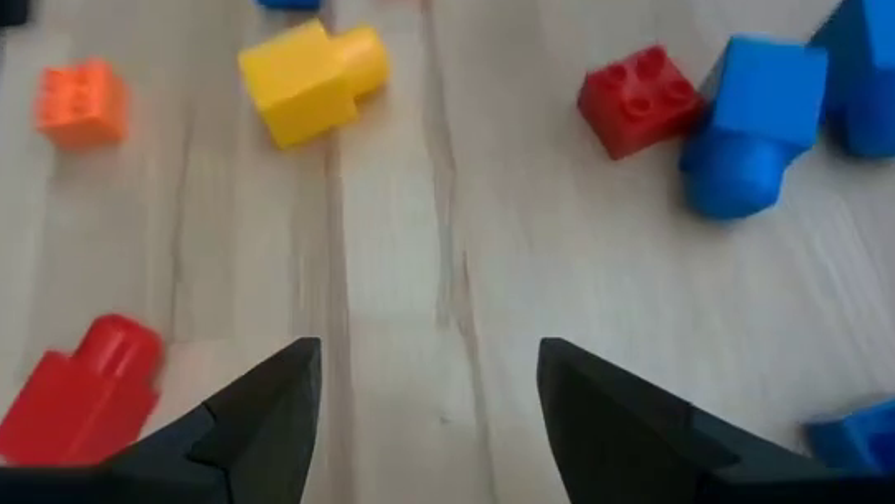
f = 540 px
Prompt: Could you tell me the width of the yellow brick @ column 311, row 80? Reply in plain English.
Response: The yellow brick @ column 311, row 80 is roughly 59 millimetres across.

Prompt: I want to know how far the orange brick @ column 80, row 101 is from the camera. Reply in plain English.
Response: In this image, the depth of the orange brick @ column 80, row 101 is roughly 237 millimetres.

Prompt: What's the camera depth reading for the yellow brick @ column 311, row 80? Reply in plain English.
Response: Looking through the camera, the yellow brick @ column 311, row 80 is about 210 millimetres away.

